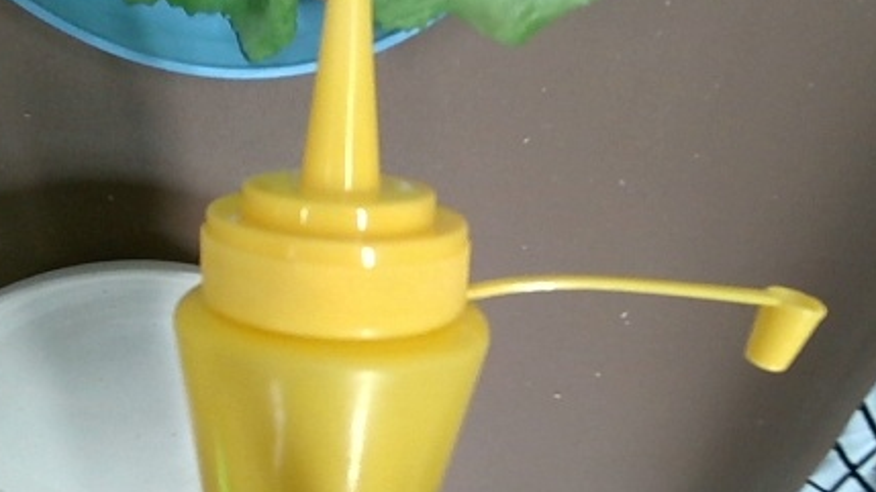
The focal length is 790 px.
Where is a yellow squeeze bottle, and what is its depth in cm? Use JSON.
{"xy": [331, 333], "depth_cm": 9.7}
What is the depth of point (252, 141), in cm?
28.2
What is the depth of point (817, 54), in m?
0.332
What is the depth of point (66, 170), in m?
0.268
